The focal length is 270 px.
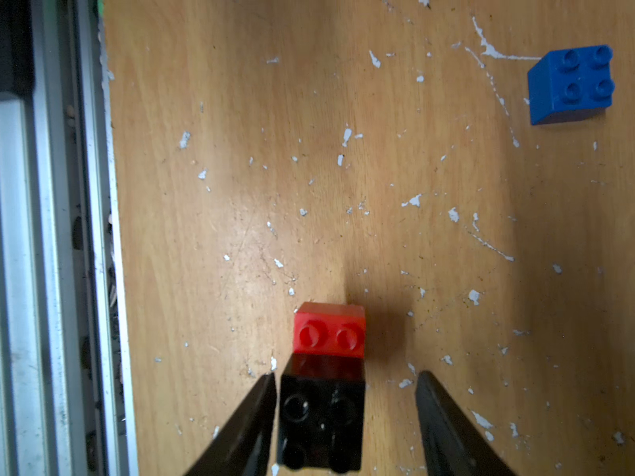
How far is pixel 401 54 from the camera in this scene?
16.4 cm

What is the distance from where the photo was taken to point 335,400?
8.9 centimetres

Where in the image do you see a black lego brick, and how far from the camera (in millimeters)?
(322,416), 90 millimeters

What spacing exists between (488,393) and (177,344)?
205 mm

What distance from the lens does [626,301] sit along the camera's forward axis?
0.146 m

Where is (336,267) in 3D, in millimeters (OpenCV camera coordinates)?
(13, 18, 172)

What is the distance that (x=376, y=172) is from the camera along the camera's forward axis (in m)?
0.167

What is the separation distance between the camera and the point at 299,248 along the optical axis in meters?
0.175

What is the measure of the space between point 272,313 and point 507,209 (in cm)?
16.1

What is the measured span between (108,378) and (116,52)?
0.222m

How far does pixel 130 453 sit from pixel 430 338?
0.226 meters

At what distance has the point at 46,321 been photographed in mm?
204

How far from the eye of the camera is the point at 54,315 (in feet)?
0.671

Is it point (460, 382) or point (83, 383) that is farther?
point (83, 383)

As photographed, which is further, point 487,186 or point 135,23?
point 135,23

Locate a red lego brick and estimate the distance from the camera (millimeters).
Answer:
[329,333], 111 millimeters

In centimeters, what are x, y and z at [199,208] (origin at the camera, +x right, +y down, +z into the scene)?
(-7.8, -1.8, 18.5)

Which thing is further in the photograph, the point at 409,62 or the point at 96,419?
the point at 96,419

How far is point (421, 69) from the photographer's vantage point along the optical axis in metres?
0.162
